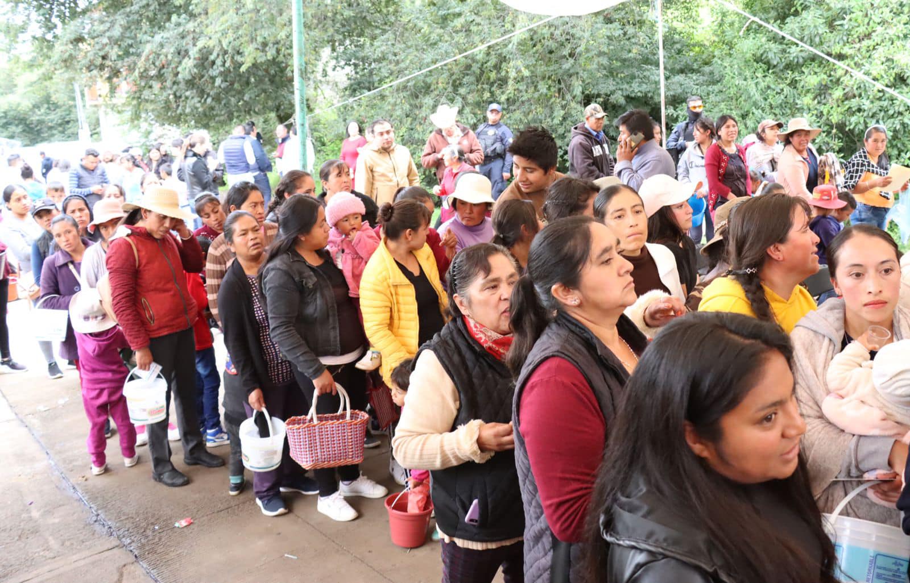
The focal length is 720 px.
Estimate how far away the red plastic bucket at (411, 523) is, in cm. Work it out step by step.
Edge pixels: (406, 490), (406, 548)
Physical size: about 29.2 cm
Size in the image = 548 - 490 = 58 px
Distance from the camera = focal length * physical size / size in the image = 720 * 29.2 / 58 = 362.5 cm
